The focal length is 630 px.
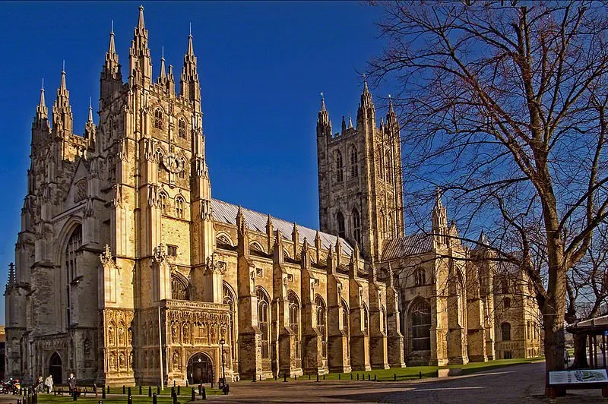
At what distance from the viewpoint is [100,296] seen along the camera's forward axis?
46.9 metres

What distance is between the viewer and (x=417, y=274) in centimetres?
7956

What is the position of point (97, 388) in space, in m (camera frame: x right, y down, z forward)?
(-14.57, 13.18, 44.59)

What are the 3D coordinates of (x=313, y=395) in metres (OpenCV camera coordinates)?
(0.50, 10.25, 33.47)

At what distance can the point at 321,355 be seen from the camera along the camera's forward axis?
62.2 meters

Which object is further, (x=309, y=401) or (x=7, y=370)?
(x=7, y=370)

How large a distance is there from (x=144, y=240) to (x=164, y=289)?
4.58 meters

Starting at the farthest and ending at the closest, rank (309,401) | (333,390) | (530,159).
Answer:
1. (333,390)
2. (309,401)
3. (530,159)

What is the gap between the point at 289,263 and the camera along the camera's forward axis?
63.8m

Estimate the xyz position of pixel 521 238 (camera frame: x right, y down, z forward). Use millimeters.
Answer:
(6508, 1102, 18875)

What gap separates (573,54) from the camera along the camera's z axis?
1636 centimetres

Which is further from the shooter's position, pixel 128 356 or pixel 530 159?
pixel 128 356

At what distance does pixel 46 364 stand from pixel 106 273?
1216 centimetres

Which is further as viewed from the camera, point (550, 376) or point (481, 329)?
point (481, 329)

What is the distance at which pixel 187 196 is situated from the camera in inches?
2135

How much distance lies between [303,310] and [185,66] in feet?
87.6

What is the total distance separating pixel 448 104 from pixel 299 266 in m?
50.0

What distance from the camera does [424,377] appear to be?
5012 cm

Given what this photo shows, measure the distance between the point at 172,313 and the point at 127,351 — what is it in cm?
444

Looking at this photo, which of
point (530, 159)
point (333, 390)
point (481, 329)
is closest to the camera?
point (530, 159)

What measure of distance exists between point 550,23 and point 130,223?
39.8 metres

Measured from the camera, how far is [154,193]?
50281mm

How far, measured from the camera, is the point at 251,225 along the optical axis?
70812mm
